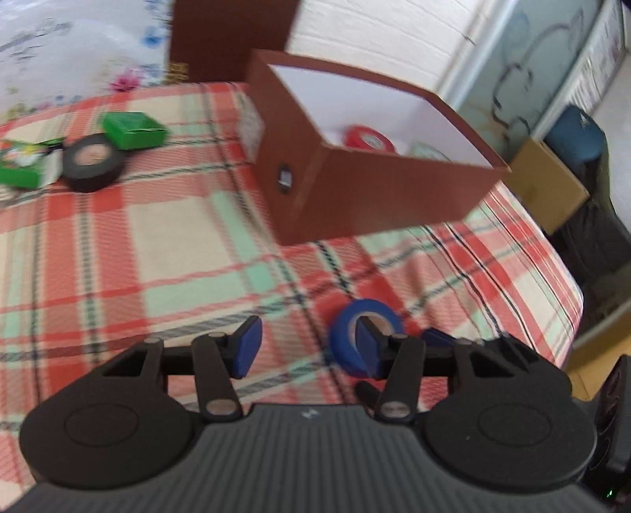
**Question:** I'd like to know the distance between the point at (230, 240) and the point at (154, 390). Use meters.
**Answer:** 0.164 meters

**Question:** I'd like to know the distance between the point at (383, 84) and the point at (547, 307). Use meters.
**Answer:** 0.363 meters

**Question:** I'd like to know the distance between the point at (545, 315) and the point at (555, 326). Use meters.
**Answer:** 0.027 meters

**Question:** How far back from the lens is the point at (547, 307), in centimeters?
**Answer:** 28.9 centimeters

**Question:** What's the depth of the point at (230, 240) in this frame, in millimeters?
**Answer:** 218 millimeters

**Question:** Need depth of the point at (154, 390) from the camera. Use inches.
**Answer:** 2.4 inches

